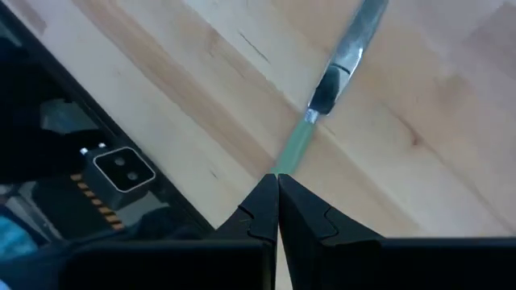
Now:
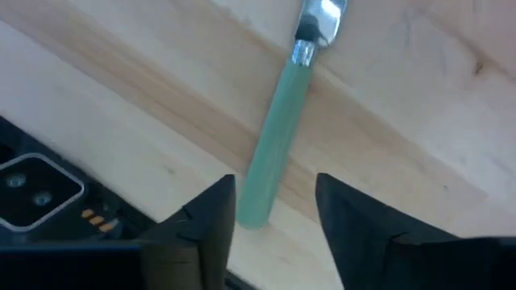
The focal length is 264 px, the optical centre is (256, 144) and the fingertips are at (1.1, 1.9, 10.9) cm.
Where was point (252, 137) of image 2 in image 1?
[272, 161]
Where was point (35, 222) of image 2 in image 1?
[128, 189]
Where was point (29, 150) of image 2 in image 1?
[125, 142]
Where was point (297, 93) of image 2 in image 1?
[305, 138]
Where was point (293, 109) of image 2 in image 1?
[300, 147]
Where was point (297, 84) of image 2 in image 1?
[305, 133]
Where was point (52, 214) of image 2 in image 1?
[137, 187]
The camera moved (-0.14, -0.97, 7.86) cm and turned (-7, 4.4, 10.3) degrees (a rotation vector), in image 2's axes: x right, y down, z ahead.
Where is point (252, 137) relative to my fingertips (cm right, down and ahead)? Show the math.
Match in image 1: (272, 161)
Lens distortion: small
With the camera's turn undone = (272, 161) rotated by (7, -4.4, -10.3) degrees = (252, 128)
Shift in y = 128 - 137 = -9 px, too small to triangulate
Depth by eye ≈ 14.4 cm
Right of the camera = (x - centre x) × depth / focal length = (252 - 256) × 14.4 / 264 = -0.2 cm
Down from the camera = (y - centre y) × depth / focal length = (137 - 144) × 14.4 / 264 = -0.4 cm
From the fingertips = (right, down, depth) - fingertips = (-0.2, -0.4, 14.4) - (1.1, 1.9, 10.9) = (-1.3, -2.3, 3.5) cm
Would closing now pinch that exact spot? no
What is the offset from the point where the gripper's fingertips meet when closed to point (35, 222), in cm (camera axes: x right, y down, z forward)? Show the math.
Match in image 1: (128, 189)
Lens distortion: small
With the camera's turn undone = (128, 189) rotated by (7, -4.4, -10.3) degrees = (112, 182)
Shift in x = 112 - 35 = 77 px
Pixels from centre = 112 - 256 = -144 px
Depth = (focal length × move right - pixels from centre × move ahead) / shift = (264 × (-0.14) - (-144) × 7.86) / 77 = (-36.96 - (-1131.84)) / 77 = 1094.88 / 77 = 14.2 cm
Right of the camera ≈ -12.1 cm
Down from the camera ≈ 4.3 cm
From the fingertips = (right, down, depth) - fingertips = (-12.1, 4.3, 14.2) - (1.1, 1.9, 10.9) = (-13.2, 2.4, 3.3) cm
Would closing now pinch that exact spot? no
